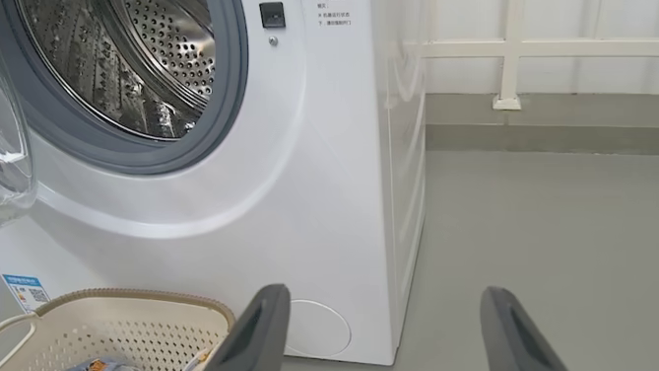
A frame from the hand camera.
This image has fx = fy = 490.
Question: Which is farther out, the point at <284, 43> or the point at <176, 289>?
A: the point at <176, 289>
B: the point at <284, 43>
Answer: A

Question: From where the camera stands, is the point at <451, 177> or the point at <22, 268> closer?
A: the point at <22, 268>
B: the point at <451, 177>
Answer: A

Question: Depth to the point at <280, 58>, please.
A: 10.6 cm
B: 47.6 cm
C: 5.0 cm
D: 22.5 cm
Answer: B

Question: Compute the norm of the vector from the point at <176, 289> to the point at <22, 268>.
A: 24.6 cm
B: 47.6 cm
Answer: A

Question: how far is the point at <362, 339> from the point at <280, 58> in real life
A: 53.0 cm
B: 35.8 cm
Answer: B

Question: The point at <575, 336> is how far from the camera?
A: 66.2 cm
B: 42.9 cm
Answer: A

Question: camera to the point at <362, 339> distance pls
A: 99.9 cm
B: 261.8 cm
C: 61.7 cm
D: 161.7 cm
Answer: C

